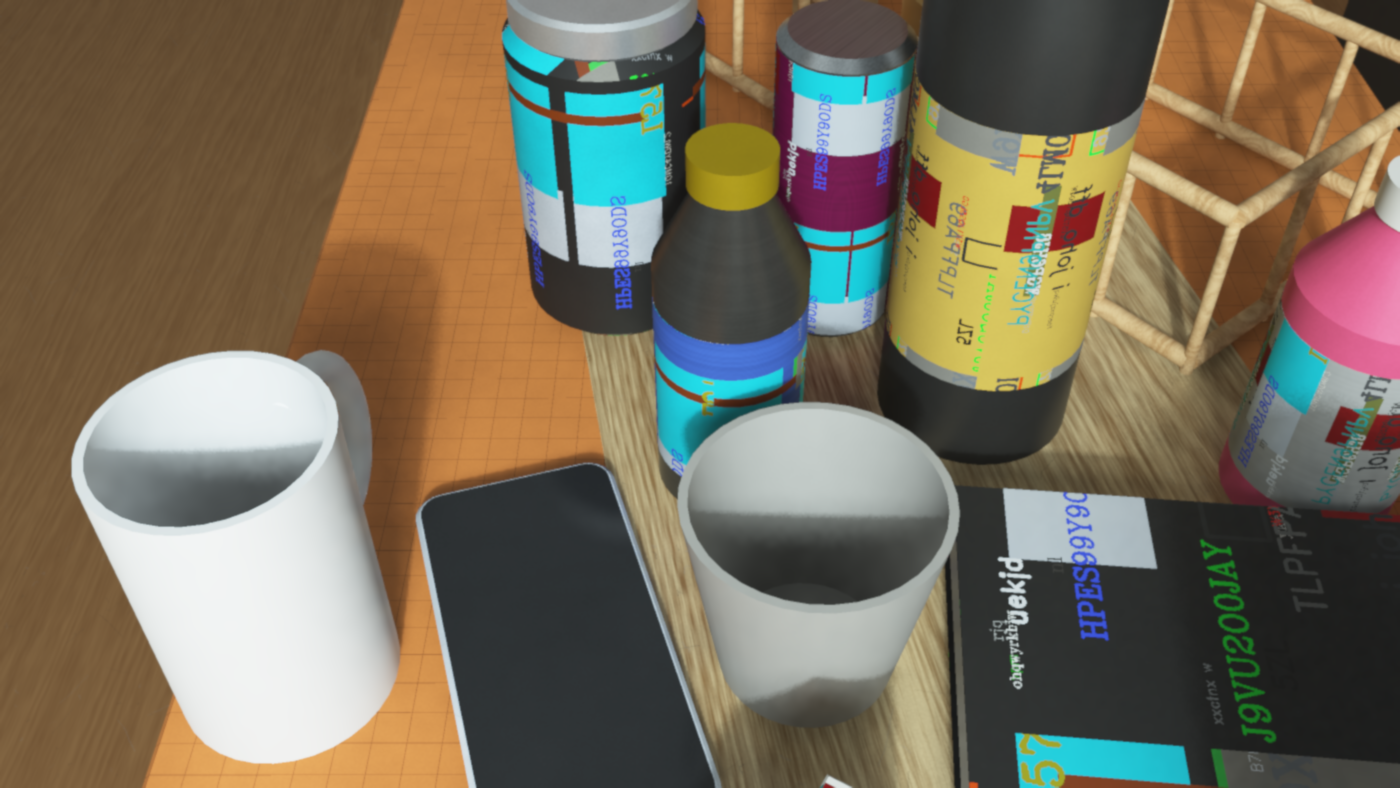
Prompt: Depth to the cup at (x=817, y=543), please. In millimeters, please.
Response: 469 millimeters

Prompt: How far apart are the mug at (x=266, y=579) and the cup at (x=817, y=543) in real space, point to point? In millimeters, please.
Response: 186 millimeters

Prompt: Which is the more faraway one, the mug at (x=266, y=579) or the can at (x=844, y=150)?
Response: the can

Prompt: Depth estimate for the surface at (x=641, y=102), please. In millimeters, please.
Response: 500 millimeters

Prompt: In this photo, does the surface at (x=270, y=589) lie less than 700 millimeters from the point the shot was taken from? True or false?
Response: true

Prompt: Distance of the bottle at (x=726, y=295) from camera < 900 millimeters? True or false?
Response: true

